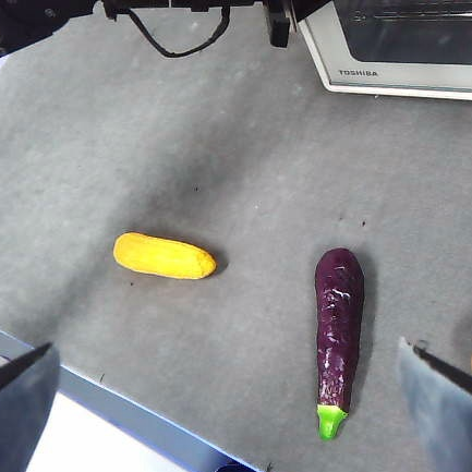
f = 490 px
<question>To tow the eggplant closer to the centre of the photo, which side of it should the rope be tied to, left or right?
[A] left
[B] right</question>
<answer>[A] left</answer>
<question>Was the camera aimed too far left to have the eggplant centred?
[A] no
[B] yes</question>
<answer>[B] yes</answer>
